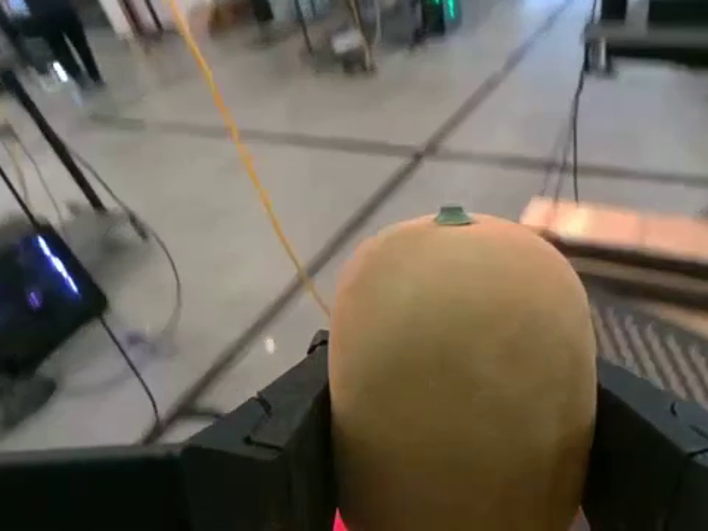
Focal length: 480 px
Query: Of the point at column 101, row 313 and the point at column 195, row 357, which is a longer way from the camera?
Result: point at column 101, row 313
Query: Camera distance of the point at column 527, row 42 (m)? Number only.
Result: 3.84
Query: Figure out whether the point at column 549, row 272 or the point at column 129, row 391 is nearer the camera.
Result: point at column 549, row 272
